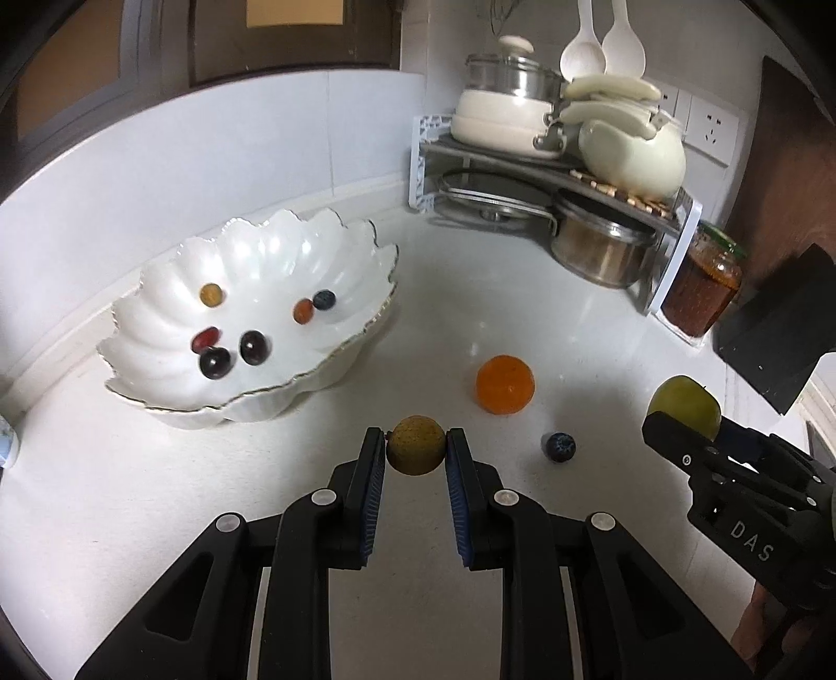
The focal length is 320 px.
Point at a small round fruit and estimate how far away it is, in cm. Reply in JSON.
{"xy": [416, 444], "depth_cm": 11.0}
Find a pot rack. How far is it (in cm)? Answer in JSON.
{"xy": [431, 149], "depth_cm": 39.4}
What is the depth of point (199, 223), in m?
0.31
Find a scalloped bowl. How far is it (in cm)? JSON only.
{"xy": [271, 265], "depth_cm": 33.3}
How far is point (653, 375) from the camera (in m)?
0.27
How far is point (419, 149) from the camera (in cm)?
40.1
